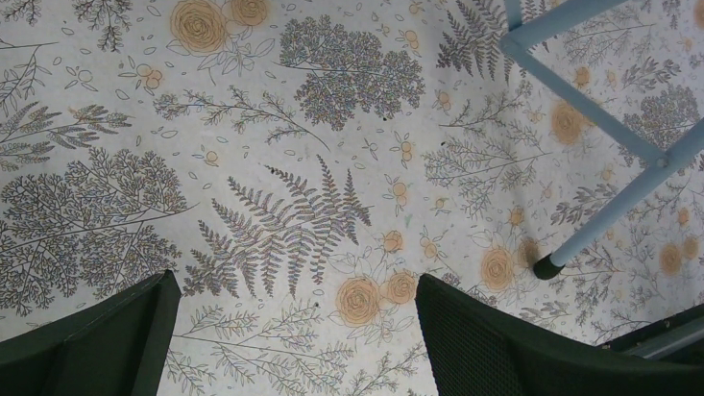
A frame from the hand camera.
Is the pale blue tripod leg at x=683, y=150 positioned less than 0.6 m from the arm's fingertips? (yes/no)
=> Yes
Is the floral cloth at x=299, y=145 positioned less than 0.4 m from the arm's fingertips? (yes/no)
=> Yes
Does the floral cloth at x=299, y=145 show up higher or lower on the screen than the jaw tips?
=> Higher
